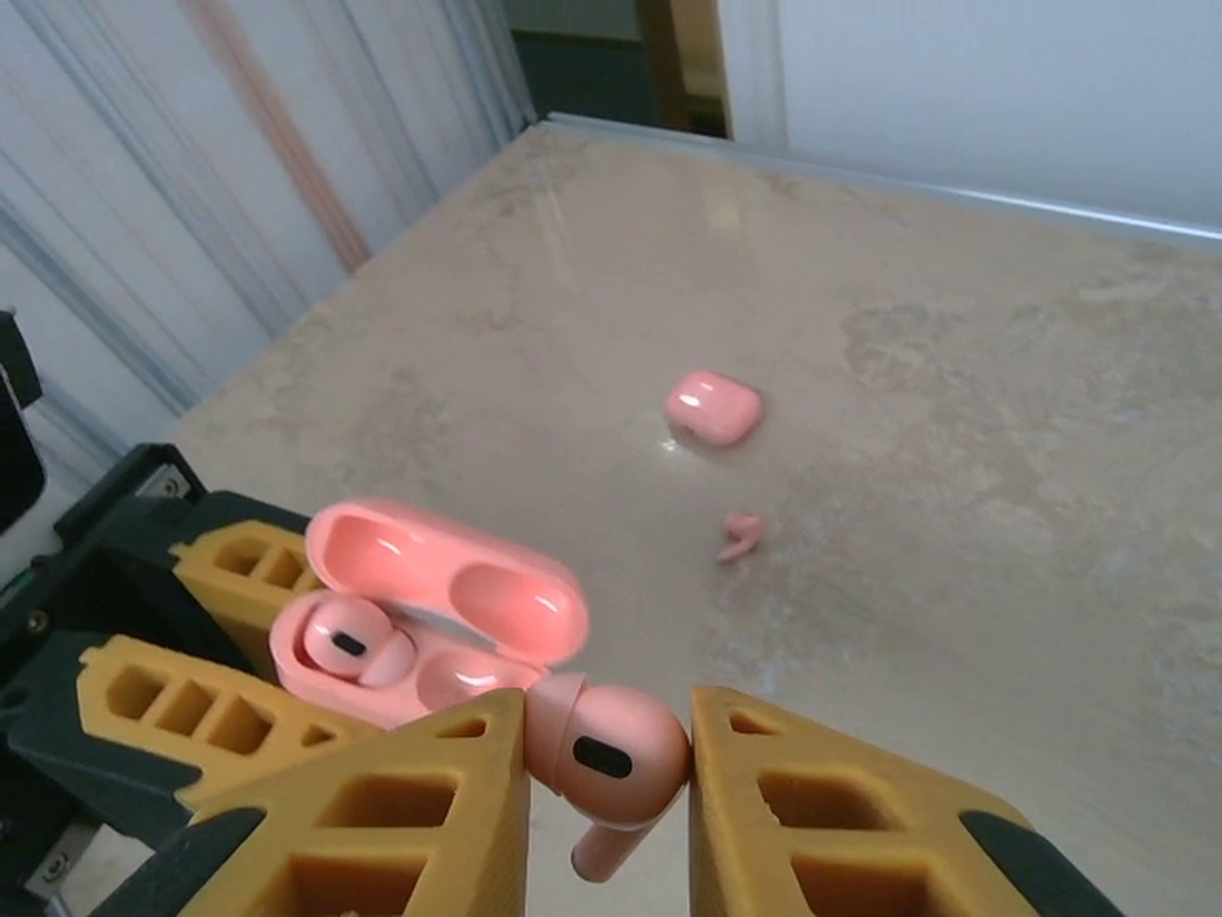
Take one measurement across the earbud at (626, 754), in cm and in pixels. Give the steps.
Real span ~ 1.6 cm
Edge pixels: (552, 789), (682, 728)
Span in the image = sqrt((682 - 552)**2 + (789 - 728)**2) = 144 px
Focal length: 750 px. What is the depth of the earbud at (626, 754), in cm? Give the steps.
Distance from the camera = focal length * real span / span in the image = 750 * 1.6 / 144 = 8.3 cm
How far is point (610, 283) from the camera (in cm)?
61.6
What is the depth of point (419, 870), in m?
0.058
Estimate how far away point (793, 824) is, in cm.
7.3
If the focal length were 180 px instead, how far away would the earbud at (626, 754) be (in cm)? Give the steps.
Distance from the camera = focal length * real span / span in the image = 180 * 1.6 / 144 = 2.0 cm
